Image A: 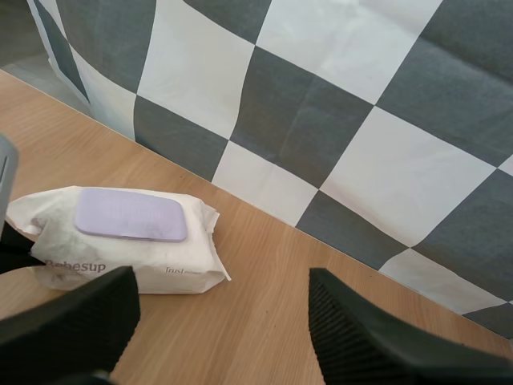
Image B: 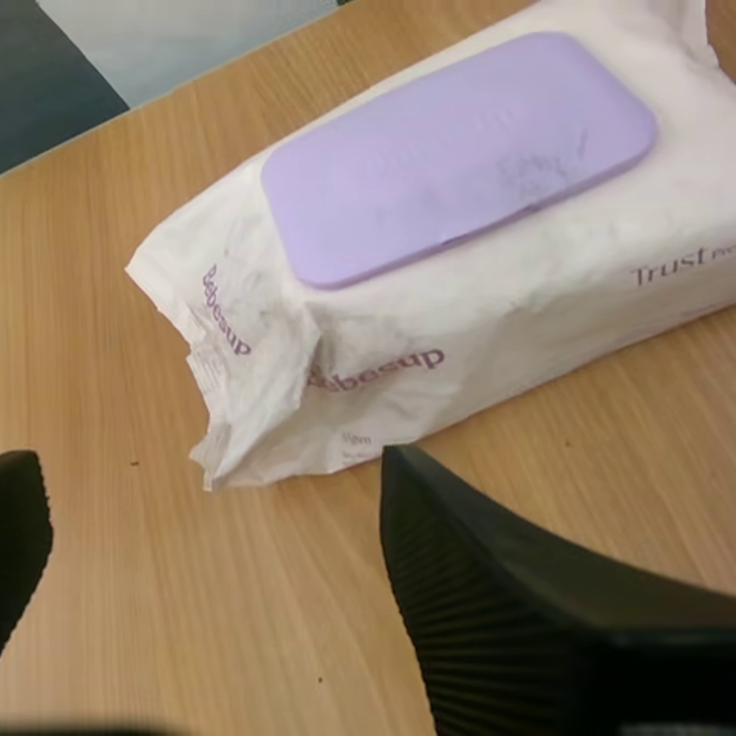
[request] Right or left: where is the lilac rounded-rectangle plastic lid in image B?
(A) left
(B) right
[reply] (B) right
